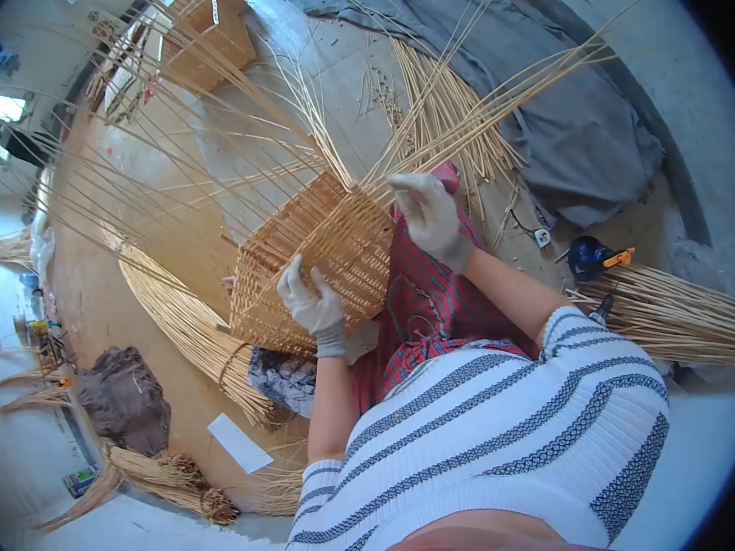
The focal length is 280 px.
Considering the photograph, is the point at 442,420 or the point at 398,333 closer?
the point at 442,420

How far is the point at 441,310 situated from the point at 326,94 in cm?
92.8

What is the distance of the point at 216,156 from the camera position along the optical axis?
1.134 m

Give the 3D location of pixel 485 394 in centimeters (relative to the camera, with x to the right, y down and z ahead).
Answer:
(11.4, 11.2, 23.4)

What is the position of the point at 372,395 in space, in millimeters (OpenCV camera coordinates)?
(14, 257, 572)

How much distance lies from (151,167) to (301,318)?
1.468m

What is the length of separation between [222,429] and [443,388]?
4.395ft

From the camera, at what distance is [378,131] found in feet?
2.975

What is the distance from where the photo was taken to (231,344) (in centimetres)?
94.3

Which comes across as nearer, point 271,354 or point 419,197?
point 419,197

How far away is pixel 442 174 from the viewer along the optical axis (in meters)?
0.687

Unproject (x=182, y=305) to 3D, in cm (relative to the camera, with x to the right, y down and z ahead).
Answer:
(-78.1, 13.0, 101.5)

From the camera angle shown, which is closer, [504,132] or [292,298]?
[292,298]

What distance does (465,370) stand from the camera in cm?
28.1

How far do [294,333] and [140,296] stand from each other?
1012 millimetres

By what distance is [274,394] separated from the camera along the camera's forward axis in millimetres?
583

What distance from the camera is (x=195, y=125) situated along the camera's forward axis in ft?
3.856

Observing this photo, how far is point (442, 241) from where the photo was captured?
1.304 ft

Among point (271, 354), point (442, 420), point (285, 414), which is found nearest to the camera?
point (442, 420)

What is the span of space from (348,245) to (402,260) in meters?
0.110

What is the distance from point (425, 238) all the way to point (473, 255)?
0.080 metres

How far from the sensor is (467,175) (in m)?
0.850

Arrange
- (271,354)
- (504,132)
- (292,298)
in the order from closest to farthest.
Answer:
(292,298) < (271,354) < (504,132)
